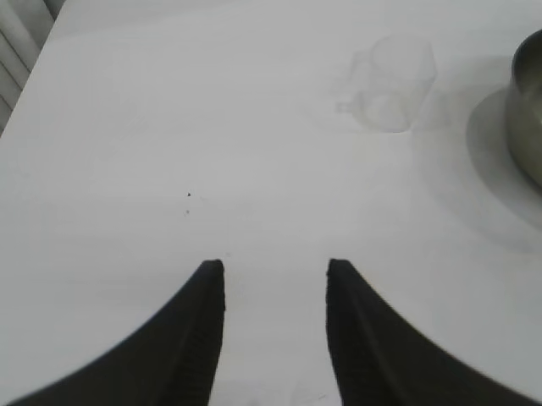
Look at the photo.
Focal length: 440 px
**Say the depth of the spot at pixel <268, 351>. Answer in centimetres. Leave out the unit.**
36.2

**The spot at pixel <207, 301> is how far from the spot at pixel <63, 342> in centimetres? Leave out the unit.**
33.7

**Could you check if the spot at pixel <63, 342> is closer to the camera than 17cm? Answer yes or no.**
No

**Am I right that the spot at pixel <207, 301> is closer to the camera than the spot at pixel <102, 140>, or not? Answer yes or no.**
Yes

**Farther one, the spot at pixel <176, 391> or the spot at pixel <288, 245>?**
spot at pixel <288, 245>

